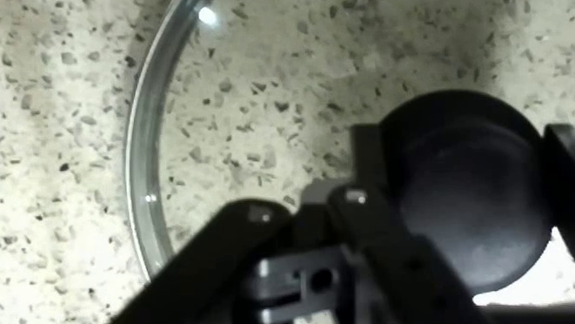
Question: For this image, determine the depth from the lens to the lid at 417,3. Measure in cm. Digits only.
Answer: 19.6

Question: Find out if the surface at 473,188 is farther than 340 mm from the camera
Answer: no

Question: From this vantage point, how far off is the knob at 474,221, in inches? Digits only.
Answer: 6.1

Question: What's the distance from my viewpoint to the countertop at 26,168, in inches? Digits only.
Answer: 8.3

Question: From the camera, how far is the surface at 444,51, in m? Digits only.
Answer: 0.198

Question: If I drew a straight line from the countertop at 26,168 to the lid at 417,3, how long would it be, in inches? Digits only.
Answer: 5.3

